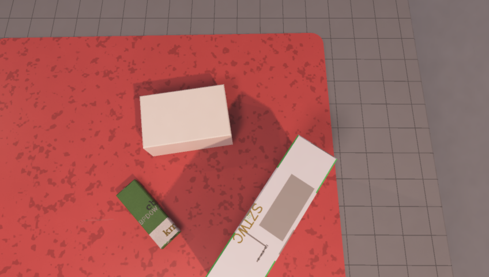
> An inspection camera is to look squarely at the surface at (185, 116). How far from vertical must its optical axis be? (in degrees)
0
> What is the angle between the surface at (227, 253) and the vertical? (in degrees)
90
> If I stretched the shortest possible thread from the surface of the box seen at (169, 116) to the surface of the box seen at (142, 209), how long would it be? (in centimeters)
2
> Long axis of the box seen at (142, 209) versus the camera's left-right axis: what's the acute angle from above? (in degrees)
46
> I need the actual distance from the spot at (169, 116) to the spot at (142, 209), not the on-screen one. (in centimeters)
7
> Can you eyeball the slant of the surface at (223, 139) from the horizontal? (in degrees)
90
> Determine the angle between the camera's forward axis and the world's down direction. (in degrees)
16
